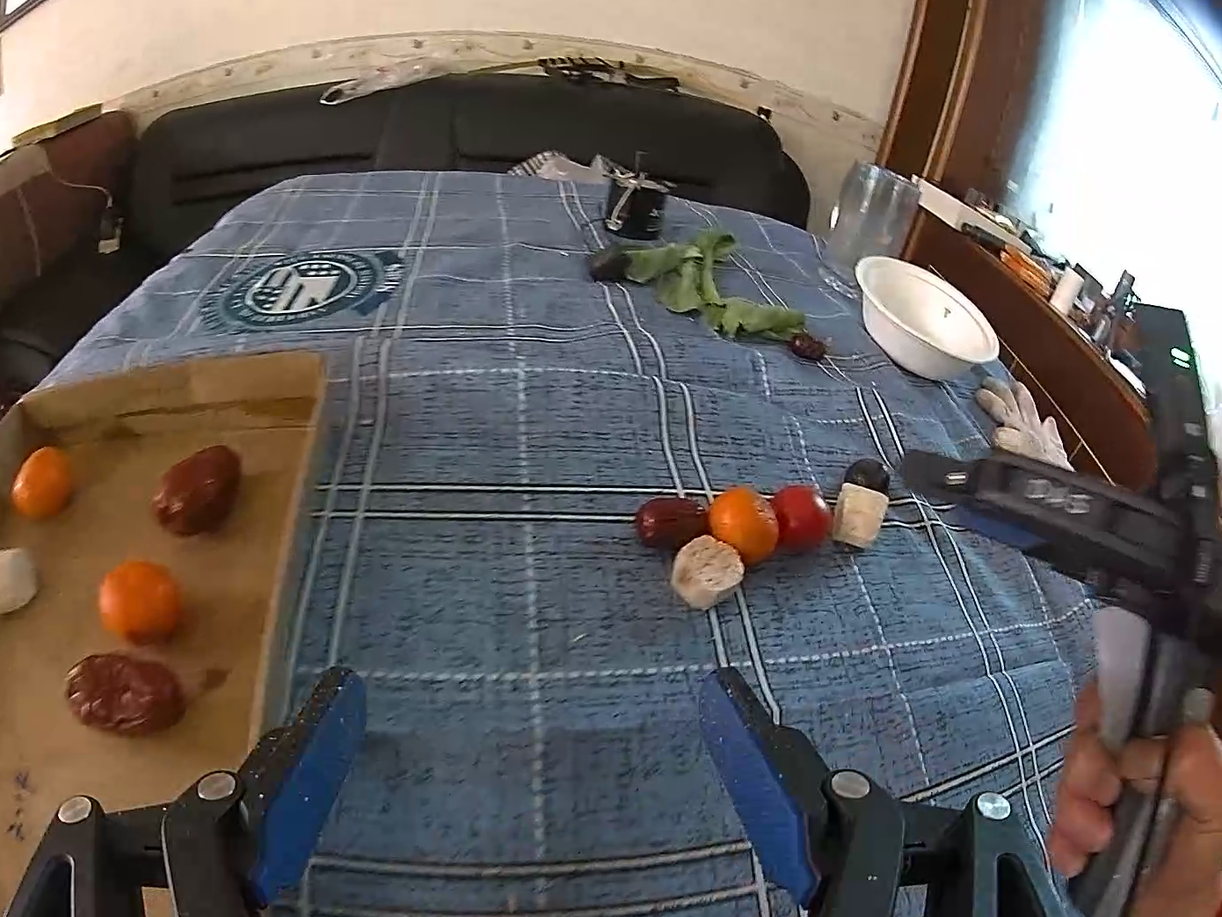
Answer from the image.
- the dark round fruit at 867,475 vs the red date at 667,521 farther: The dark round fruit.
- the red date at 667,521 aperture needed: 3 cm.
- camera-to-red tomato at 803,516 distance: 22 cm.
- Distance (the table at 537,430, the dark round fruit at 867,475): 18 cm.
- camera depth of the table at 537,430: 26 cm.
